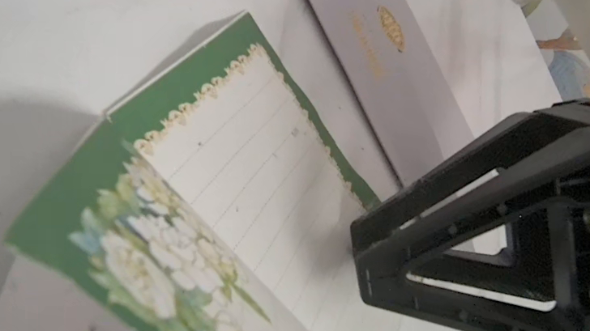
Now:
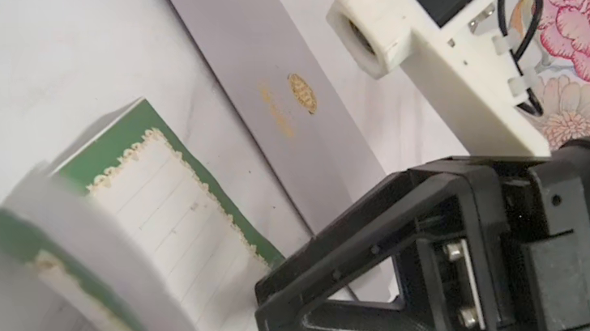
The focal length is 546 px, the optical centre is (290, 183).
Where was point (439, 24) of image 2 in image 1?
out of view
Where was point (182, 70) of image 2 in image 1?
out of view
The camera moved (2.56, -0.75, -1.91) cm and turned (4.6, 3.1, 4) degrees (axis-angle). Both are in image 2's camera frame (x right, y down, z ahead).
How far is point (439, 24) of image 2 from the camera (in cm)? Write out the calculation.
In image 1: out of view, so can't triangulate
Estimated depth ≈ 18.0 cm
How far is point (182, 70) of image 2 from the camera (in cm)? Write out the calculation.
In image 1: out of view, so can't triangulate
Estimated depth ≈ 24.5 cm
